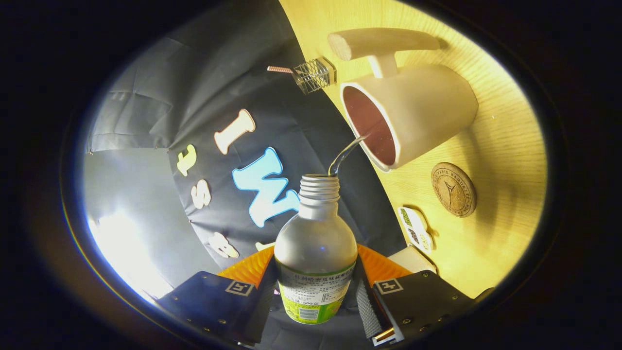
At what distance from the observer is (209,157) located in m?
0.819

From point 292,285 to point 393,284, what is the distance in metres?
0.074

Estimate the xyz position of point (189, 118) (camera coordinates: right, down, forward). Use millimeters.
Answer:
(-899, -512, 786)

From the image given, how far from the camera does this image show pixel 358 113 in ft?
0.425

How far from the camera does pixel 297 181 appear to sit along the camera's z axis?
69.4 cm

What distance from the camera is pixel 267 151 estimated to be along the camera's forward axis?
71.7 centimetres

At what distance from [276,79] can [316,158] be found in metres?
0.552

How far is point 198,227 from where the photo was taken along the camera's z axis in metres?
0.913

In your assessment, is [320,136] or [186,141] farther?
[186,141]

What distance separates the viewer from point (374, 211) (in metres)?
0.635

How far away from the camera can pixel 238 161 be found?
76.3 cm

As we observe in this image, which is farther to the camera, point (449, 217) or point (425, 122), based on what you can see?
point (449, 217)

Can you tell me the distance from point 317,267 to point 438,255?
0.373 m

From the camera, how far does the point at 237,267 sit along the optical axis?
8.8 cm

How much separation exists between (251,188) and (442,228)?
77.8 cm

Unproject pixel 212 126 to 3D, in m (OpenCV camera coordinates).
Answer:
(-0.642, -0.391, 0.791)

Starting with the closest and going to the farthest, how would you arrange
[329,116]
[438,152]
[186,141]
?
[438,152]
[329,116]
[186,141]
